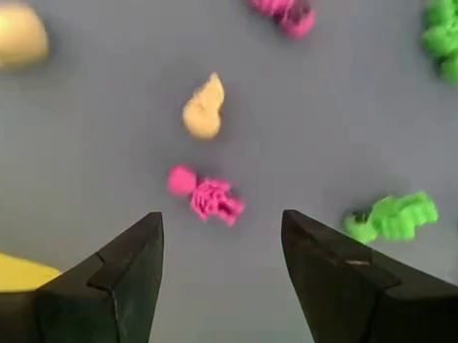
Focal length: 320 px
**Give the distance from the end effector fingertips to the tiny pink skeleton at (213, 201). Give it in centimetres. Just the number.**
2.9

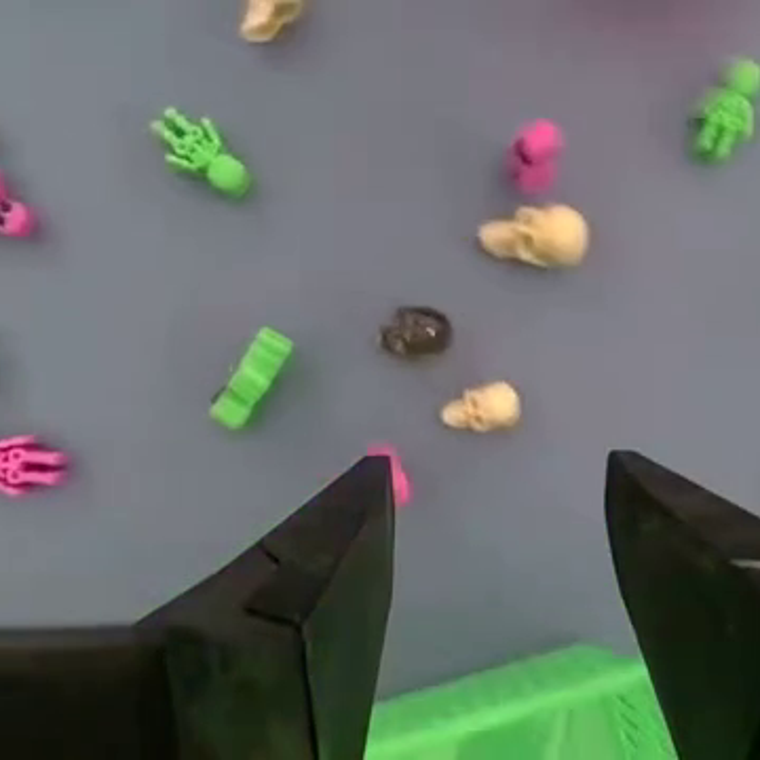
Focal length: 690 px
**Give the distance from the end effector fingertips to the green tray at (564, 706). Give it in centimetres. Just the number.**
9.4

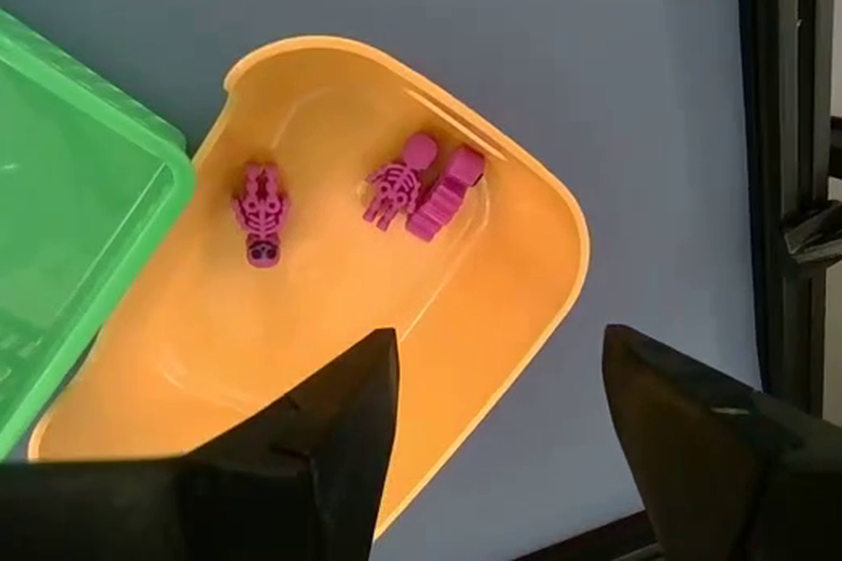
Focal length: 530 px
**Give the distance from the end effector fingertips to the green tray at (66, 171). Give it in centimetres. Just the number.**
14.9

